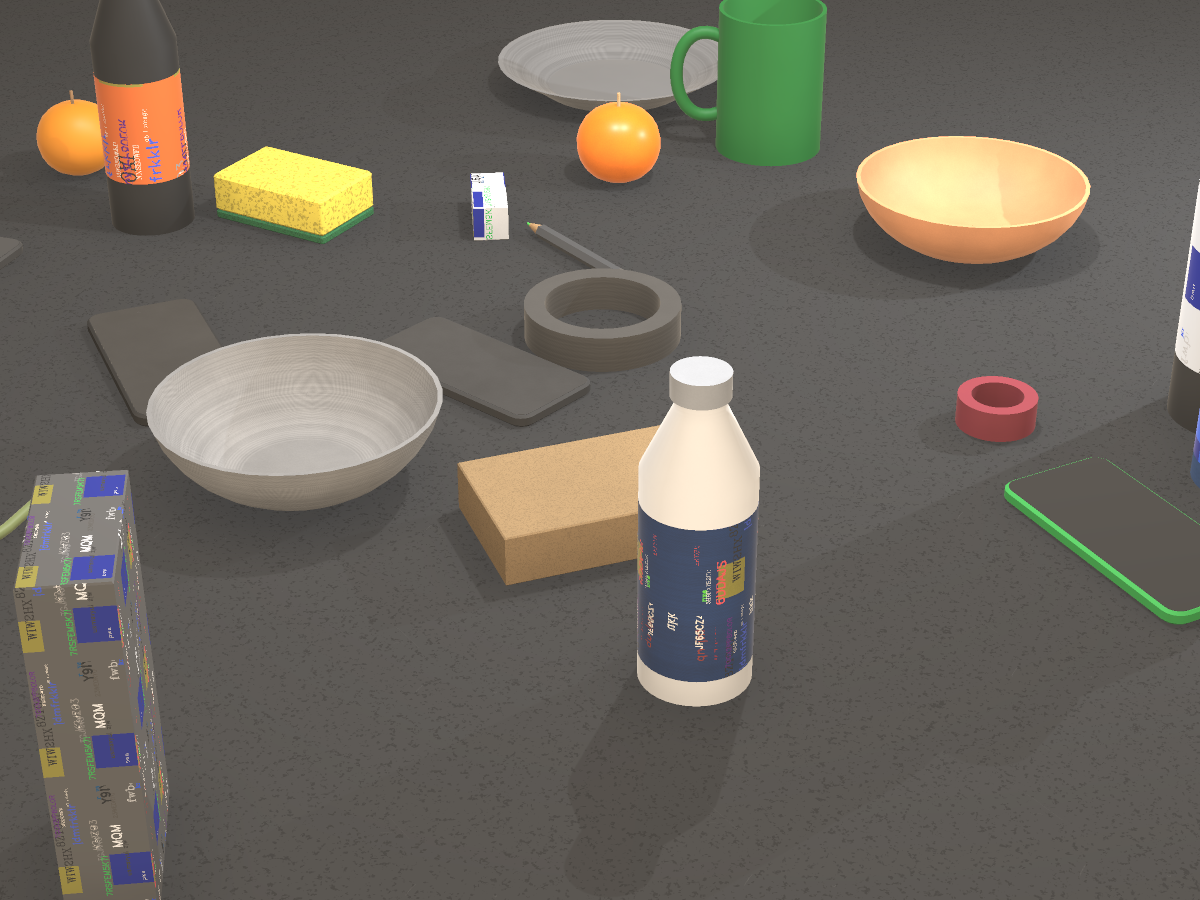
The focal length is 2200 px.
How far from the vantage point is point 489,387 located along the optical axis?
137.2 centimetres

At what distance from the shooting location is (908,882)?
0.99m

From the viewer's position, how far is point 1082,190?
1549 mm

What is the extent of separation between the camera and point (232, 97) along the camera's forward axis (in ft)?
5.99

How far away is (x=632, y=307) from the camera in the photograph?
147.7 centimetres

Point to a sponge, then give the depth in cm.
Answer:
(294, 194), 156.8 cm

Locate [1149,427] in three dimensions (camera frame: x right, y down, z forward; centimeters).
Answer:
(33.6, -1.4, 134.3)

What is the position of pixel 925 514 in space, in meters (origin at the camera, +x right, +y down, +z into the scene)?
(0.186, 0.037, 1.256)

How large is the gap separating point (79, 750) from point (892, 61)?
1.18 metres

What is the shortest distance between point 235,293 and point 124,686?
640mm

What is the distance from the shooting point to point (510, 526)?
118.9 centimetres

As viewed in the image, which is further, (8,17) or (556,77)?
(8,17)

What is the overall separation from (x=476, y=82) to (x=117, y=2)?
0.41 meters

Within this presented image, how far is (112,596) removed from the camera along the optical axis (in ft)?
2.88

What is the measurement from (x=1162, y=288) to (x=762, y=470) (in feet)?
1.24

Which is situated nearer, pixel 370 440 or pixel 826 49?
pixel 370 440

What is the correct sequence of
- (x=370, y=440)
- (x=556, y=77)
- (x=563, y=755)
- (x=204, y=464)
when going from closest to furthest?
(x=563, y=755) < (x=204, y=464) < (x=370, y=440) < (x=556, y=77)

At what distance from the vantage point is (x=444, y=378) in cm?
138.2
